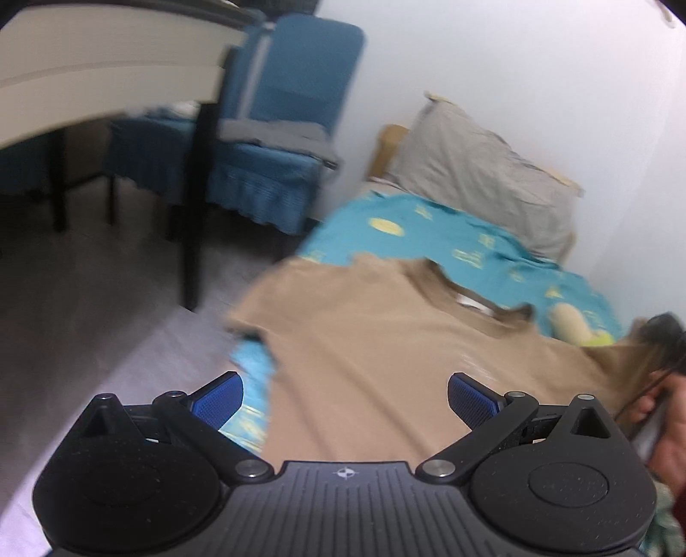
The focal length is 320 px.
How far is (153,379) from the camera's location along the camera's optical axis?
635 millimetres

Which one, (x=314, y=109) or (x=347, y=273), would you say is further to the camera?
(x=314, y=109)

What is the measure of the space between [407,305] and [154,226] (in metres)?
1.09

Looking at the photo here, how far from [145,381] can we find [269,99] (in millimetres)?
1053

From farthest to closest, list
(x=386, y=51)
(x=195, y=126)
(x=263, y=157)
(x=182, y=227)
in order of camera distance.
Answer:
(x=386, y=51) → (x=263, y=157) → (x=182, y=227) → (x=195, y=126)

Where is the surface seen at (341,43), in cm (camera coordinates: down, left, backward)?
(-94.5, 1.6, -90.3)

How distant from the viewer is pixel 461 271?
60.2 centimetres

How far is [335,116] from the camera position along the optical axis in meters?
1.07

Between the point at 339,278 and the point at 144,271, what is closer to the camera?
the point at 339,278

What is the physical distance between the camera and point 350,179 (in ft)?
3.93

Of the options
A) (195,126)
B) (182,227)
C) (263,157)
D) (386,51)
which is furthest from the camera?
(386,51)

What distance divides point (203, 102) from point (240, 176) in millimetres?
375

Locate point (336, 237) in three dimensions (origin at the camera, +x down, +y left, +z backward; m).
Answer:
(-0.110, 0.018, -0.570)

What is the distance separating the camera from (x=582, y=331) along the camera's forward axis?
0.49 meters

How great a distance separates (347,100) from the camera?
1045mm

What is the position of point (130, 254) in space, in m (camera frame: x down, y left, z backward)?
(-0.153, 0.740, -0.908)

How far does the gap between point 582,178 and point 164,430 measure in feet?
4.70

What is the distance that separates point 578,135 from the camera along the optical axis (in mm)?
874

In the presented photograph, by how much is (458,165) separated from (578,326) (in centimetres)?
60.8

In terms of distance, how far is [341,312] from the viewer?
0.38m

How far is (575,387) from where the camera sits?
38.6 cm

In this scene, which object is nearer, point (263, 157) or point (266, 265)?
point (263, 157)

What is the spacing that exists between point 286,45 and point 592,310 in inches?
55.68
